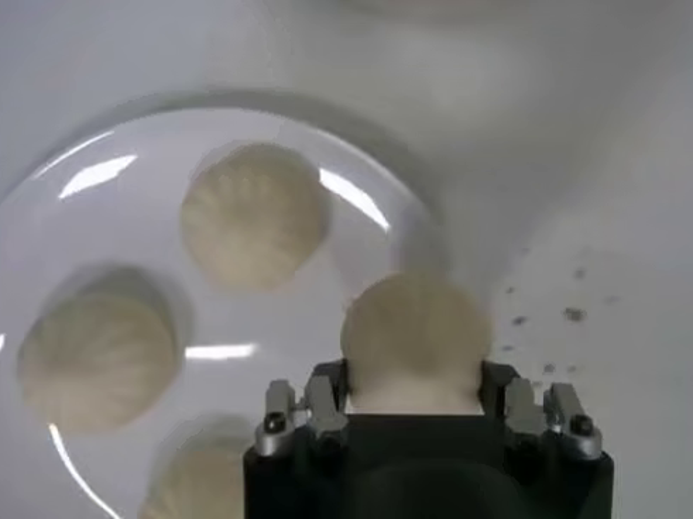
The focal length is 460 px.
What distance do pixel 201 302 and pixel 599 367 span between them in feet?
1.07

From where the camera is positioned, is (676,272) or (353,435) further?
(676,272)

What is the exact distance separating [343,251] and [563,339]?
0.650 ft

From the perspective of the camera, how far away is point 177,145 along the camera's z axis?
1.155 ft

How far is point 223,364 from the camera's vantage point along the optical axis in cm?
36.0

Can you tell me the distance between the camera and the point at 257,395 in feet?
1.18

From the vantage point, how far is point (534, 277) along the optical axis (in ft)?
1.23

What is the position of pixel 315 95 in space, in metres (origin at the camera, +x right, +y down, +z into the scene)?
(-0.024, -0.128, 0.365)

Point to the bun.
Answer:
[415, 343]

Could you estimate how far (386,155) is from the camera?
37.2cm

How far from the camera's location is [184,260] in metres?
0.36

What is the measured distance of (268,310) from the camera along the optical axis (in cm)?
36.0

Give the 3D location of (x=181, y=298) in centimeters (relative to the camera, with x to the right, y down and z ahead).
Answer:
(-12.3, 2.9, 35.8)

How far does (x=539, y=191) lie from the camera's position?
37.1 cm

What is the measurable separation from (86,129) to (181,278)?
12.8cm

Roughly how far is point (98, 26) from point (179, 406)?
28.8cm

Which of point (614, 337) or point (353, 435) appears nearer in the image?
point (353, 435)
